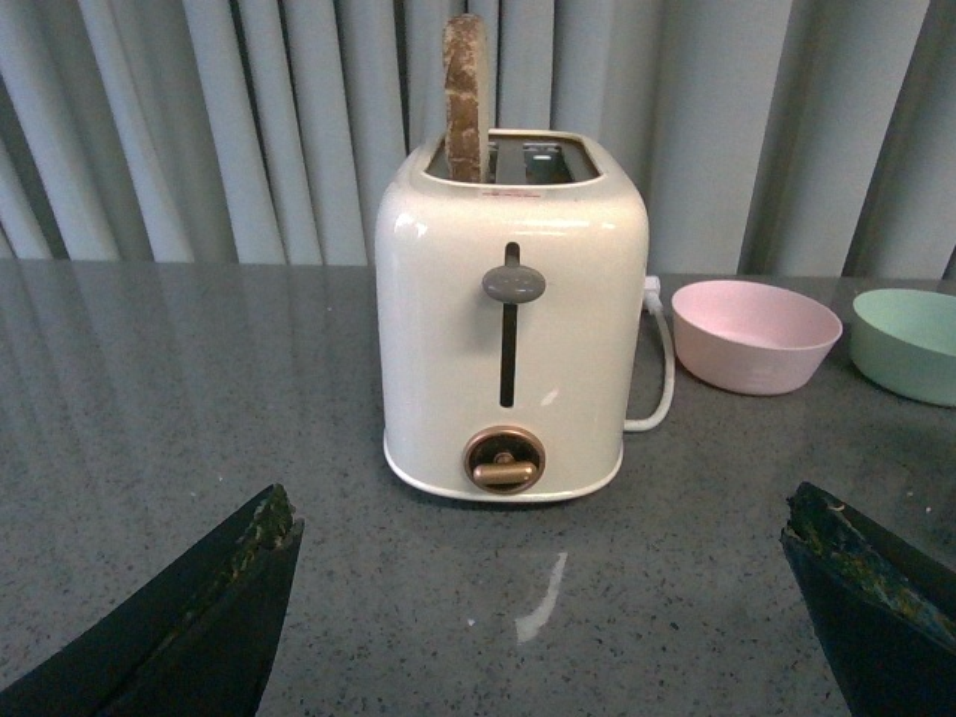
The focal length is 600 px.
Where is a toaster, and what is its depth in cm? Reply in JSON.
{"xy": [510, 277], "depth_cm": 22.5}
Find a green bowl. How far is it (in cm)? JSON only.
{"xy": [907, 357], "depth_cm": 40.6}
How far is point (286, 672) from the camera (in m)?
0.236
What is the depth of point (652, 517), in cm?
31.4
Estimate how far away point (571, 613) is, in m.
0.262
